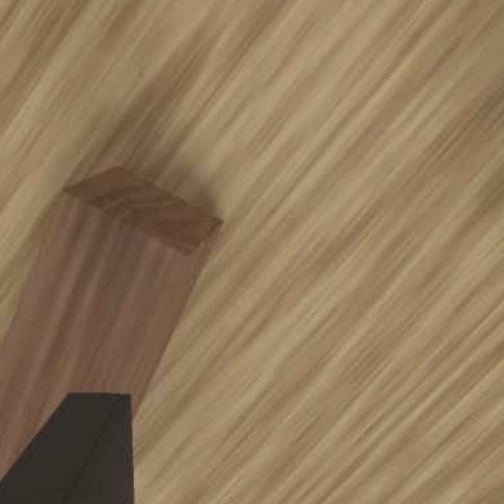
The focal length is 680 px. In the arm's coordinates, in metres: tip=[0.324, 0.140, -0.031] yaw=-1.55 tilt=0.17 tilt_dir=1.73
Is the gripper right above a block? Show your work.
Block: at (89, 311)
Going straight down, the gripper lands at: (382, 311)
Gap right in the picture ≈ -0.059 m
Gap up in the picture ≈ 0.006 m
Picture right, in the arm's axes = (cos(yaw), sin(yaw)) = (cos(-1.55), sin(-1.55)) = (0.021, -1.000)
Picture up, in the arm's axes = (-sin(yaw), cos(yaw)) = (1.000, 0.021)
Move = gap right × picture right + gap up × picture up = -0.059 × (0.021, -1.000) + 0.006 × (1.000, 0.021) = (0.005, 0.059) m
Target = tip + move = (0.324, 0.140) + (0.005, 0.059) = (0.329, 0.199) m
Length of the move = √(0.005² + 0.059²) = 0.059 m
Lined up (within 0.02 m)? 0.059 ≥ 0.02, so no
